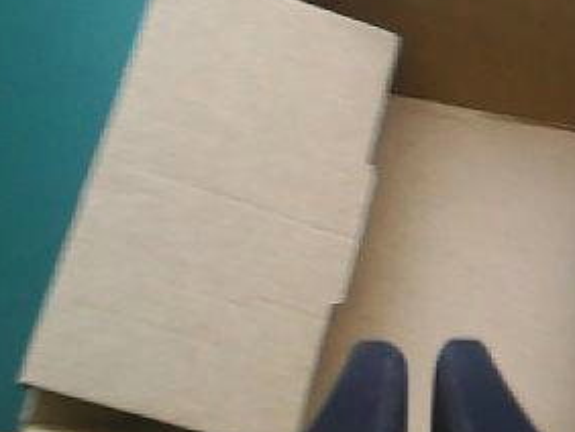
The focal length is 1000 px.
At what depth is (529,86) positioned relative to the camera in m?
0.45

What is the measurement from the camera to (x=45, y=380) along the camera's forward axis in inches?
14.20

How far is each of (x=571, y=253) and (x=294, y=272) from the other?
0.15m

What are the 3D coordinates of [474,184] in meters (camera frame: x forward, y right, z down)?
(0.474, 0.089, -0.015)

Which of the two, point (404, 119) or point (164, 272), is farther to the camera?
point (404, 119)

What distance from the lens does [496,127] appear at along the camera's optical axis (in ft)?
1.58

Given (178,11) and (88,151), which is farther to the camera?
(88,151)

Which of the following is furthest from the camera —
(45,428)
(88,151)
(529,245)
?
(88,151)

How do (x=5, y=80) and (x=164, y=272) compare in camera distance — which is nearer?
(x=164, y=272)

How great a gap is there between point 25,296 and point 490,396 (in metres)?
0.43

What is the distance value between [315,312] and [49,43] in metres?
0.27

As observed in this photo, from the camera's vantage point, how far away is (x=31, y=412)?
36.7 cm

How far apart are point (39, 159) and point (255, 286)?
20.9 cm

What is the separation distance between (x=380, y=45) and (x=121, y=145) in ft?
0.35

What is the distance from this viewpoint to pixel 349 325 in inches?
18.27

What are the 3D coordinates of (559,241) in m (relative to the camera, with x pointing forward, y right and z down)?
(0.455, 0.125, 0.012)

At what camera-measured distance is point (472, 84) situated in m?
0.47

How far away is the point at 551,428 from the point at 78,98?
0.29 metres

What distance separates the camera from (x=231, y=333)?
1.200ft

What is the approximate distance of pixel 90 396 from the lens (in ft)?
1.18

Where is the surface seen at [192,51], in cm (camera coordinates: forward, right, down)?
(38.7, -3.6, -6.3)

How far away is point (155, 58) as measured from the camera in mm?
386

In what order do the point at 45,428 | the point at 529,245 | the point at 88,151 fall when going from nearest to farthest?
the point at 45,428 → the point at 529,245 → the point at 88,151
